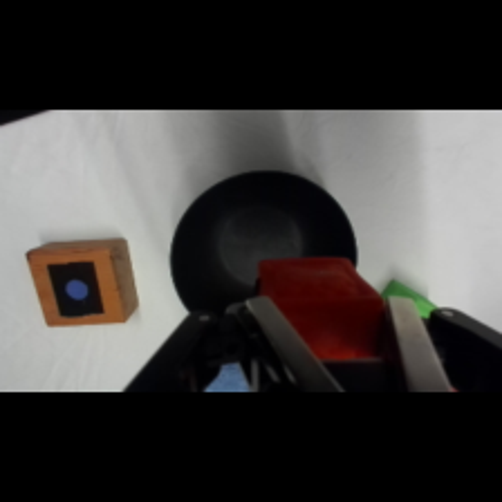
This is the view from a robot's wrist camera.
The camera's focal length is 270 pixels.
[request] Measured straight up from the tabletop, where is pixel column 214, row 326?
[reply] Around 20.6 cm.
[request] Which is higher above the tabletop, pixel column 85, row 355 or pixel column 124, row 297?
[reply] Pixel column 124, row 297.
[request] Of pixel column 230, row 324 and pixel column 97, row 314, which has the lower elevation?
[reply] Pixel column 97, row 314.
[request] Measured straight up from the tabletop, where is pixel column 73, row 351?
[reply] Around 0.0 cm.
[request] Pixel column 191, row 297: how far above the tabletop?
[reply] Around 5.3 cm.
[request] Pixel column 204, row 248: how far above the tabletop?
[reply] Around 1.8 cm.
